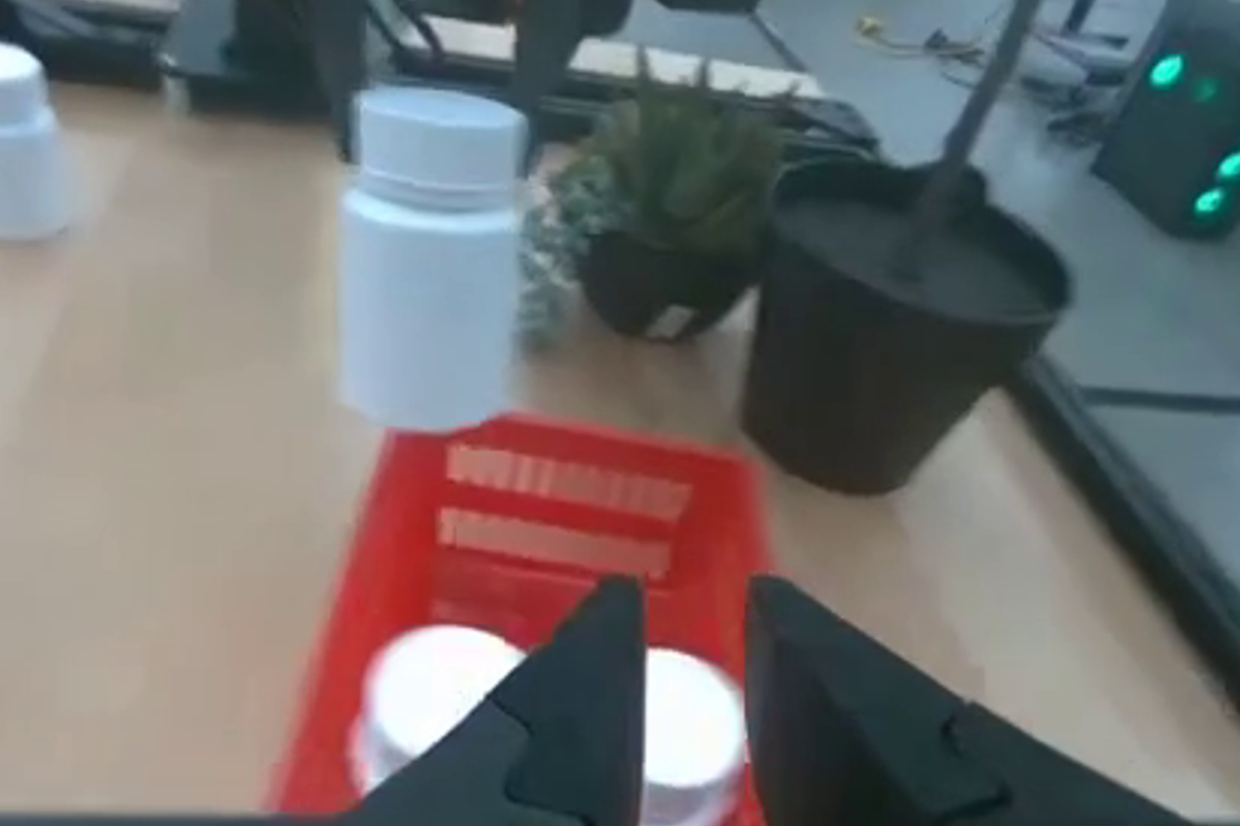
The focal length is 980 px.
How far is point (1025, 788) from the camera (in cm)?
6.4
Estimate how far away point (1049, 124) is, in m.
3.625
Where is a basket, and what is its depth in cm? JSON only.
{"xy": [523, 506], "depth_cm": 31.7}
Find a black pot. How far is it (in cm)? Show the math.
Position in the image: (878, 364)
Edges: (762, 309), (1032, 351)
Size in pixels = √((1032 - 762)² + (351 - 309)²) = 273 px
True size ≈ 9.7 cm
Depth = focal length · true size / size in pixels = 980 · 9.7 / 273 = 34.8 cm
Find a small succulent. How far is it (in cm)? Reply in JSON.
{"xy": [692, 145], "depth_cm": 38.8}
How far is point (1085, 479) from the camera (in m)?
0.430
